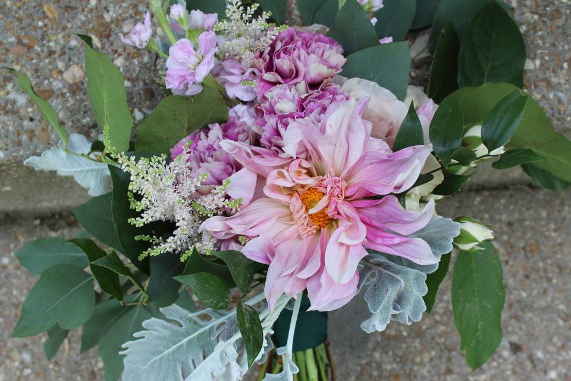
Q: Give your best guess for how wide the ruffled pink carnation at (298, 61) is.
(A) 58 mm (B) 12 mm (C) 34 mm (D) 20 mm
A: A
Q: Please compute the straight-line distance between the green leaf at (478, 302) and the ruffled pink carnation at (298, 61).
(A) 254 mm (B) 54 mm (C) 117 mm
A: A
Q: Figure out the length of the green leaf at (478, 302).
(A) 202 mm (B) 99 mm
A: B
Q: Could you tell me the width of the green leaf at (478, 302)?
(A) 89 mm (B) 42 mm
A: B
Q: Out of the green leaf at (478, 302) and the ruffled pink carnation at (298, 61), which is closer in?
(A) the green leaf (B) the ruffled pink carnation
A: B
Q: Actual length of the orange flower center at (311, 203), please.
(A) 95 mm (B) 62 mm (C) 27 mm (D) 41 mm
A: C
Q: Length of the straight line joining the white astilbe plume at (175, 203) and the white rose bud at (471, 233)?
(A) 342 mm (B) 206 mm (C) 570 mm (D) 123 mm
A: B
